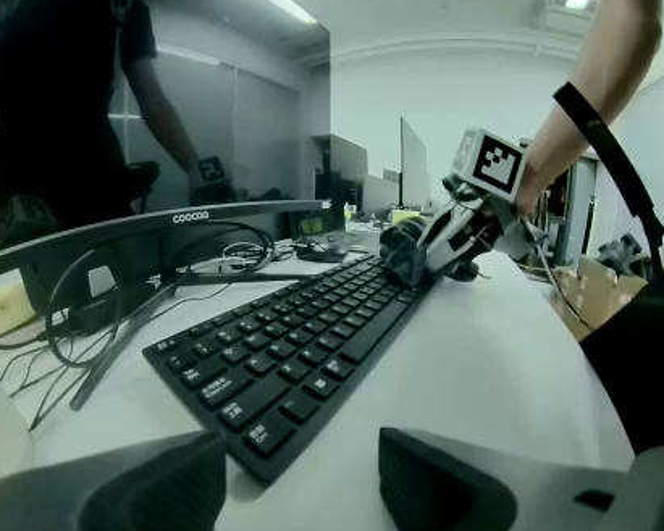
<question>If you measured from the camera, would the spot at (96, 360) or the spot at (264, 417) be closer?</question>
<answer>spot at (264, 417)</answer>
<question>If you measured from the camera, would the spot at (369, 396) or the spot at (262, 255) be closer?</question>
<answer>spot at (369, 396)</answer>
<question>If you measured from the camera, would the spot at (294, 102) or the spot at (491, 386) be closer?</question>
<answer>spot at (491, 386)</answer>
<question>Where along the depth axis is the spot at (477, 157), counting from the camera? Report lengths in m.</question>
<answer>0.251</answer>
